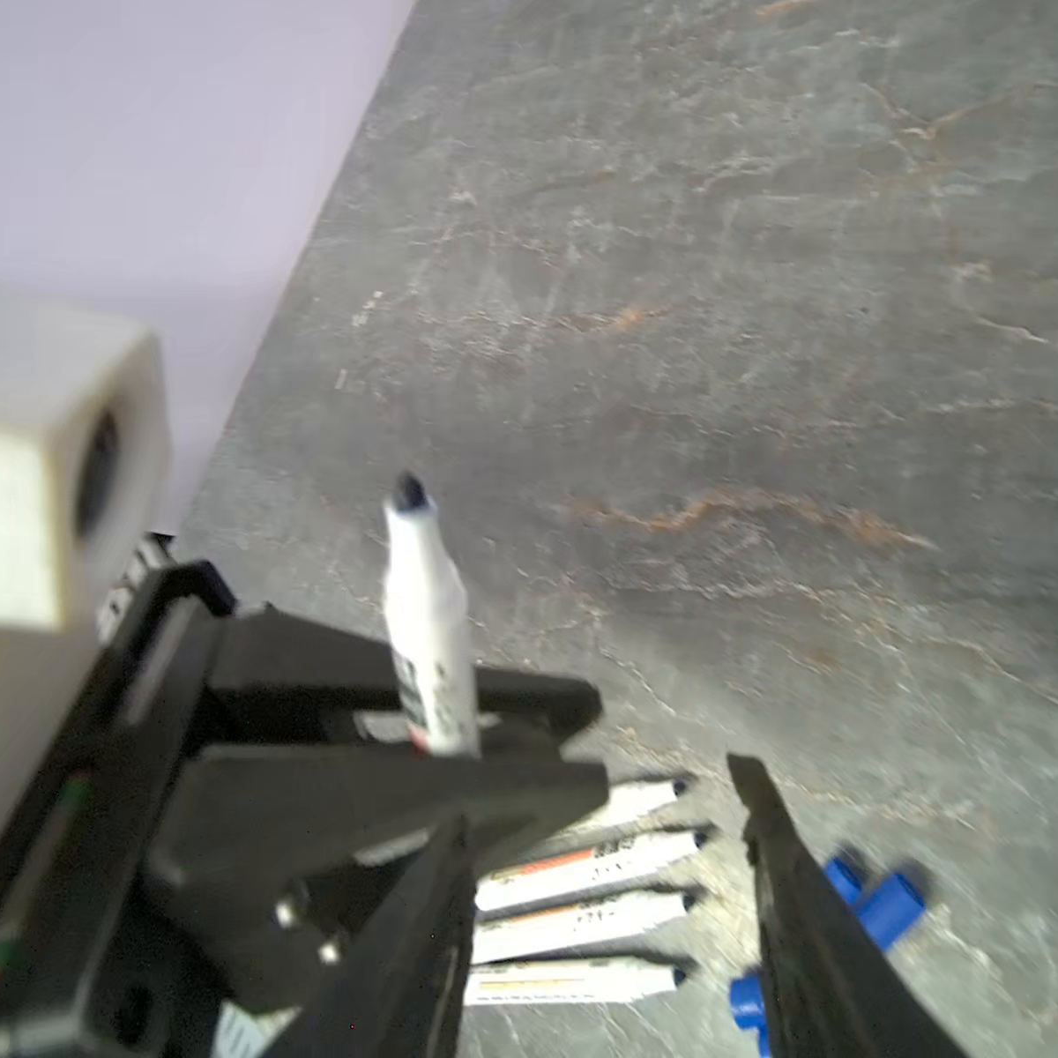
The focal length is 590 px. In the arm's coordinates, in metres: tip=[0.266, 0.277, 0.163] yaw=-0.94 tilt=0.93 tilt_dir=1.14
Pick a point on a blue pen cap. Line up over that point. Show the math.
Blue pen cap: pixel (893, 909)
Going straight down, the gripper lands at: (834, 768)
Error right in the image ~ 0.017 m
Error up in the image ~ -0.037 m
Image right, in the arm's axes = (cos(yaw), sin(yaw)) = (cos(-0.94), sin(-0.94)) = (0.590, -0.808)
Image up, in the arm's axes = (-sin(yaw), cos(yaw)) = (0.808, 0.590)
Move = error right * image right + error up * image up = 0.017 * (0.590, -0.808) + (-0.037) * (0.808, 0.590) = (-0.020, -0.036) m
Goal = tip + move = (0.266, 0.277) + (-0.020, -0.036) = (0.246, 0.241) m
Length of the move = sqrt((-0.020)**2 + (-0.036)**2) = 0.041 m
Already lined up (within 0.02 m)? 0.041 >= 0.02, so no
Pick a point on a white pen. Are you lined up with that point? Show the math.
White pen: pixel (629, 857)
Going straight down, the gripper lands at: (834, 768)
Error right in the image ~ -0.081 m
Error up in the image ~ -0.033 m
Image right, in the arm's axes = (cos(yaw), sin(yaw)) = (cos(-0.94), sin(-0.94)) = (0.590, -0.808)
Image up, in the arm's axes = (-sin(yaw), cos(yaw)) = (0.808, 0.590)
Move = error right * image right + error up * image up = -0.081 * (0.590, -0.808) + (-0.033) * (0.808, 0.590) = (-0.074, 0.046) m
Goal = tip + move = (0.266, 0.277) + (-0.074, 0.046) = (0.192, 0.323) m
Length of the move = sqrt((-0.074)**2 + 0.046**2) = 0.087 m
Lined up (within 0.02 m)? 0.087 >= 0.02, so no
